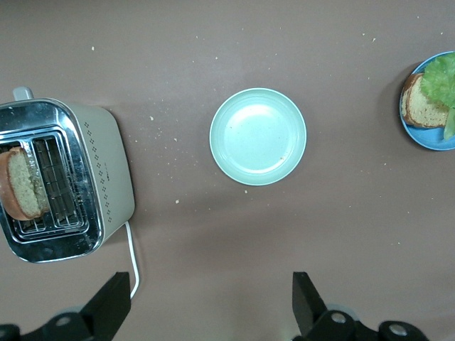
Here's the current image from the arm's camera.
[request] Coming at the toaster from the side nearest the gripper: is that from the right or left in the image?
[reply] Right.
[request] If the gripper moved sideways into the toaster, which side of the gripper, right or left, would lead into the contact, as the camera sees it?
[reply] Left.
